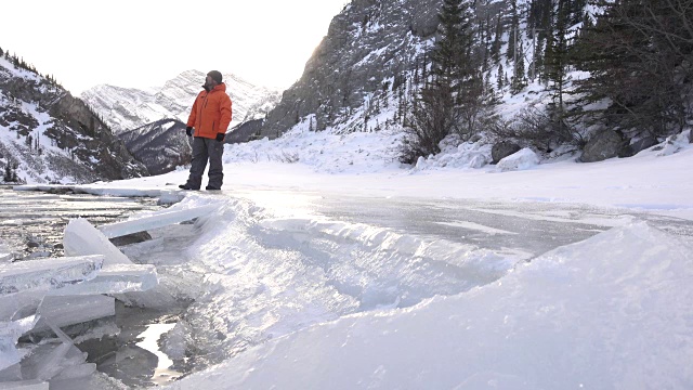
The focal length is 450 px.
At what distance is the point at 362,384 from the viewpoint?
2.28 feet

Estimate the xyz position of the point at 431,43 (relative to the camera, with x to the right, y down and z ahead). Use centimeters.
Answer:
(1195, -2123, 6272)

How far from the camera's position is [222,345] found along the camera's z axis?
1.30m

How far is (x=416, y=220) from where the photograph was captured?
220 centimetres

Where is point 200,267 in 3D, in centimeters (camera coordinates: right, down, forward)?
(-73, 36, 224)

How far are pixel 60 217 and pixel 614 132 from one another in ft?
26.9

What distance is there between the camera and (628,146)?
761 cm

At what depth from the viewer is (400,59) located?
6462 centimetres

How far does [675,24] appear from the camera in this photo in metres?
7.59

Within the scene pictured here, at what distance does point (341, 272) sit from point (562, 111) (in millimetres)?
8991

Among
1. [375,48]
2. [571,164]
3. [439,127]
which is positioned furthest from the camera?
[375,48]

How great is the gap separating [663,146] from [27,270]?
769 cm

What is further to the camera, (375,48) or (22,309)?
(375,48)

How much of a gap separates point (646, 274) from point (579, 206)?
2113 millimetres

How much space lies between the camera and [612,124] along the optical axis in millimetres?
7980

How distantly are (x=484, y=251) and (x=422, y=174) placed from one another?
7.57 m

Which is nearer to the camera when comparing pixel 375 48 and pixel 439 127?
pixel 439 127

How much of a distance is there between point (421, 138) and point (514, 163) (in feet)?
12.4

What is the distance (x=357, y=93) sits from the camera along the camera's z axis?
66688mm

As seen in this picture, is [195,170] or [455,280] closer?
[455,280]

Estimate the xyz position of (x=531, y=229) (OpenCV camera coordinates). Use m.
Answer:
(0.75, 0.14, 1.82)

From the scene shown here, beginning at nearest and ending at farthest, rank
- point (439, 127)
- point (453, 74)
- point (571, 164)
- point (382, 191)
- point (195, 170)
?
point (382, 191), point (195, 170), point (571, 164), point (439, 127), point (453, 74)

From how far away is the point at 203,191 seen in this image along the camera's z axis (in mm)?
5609
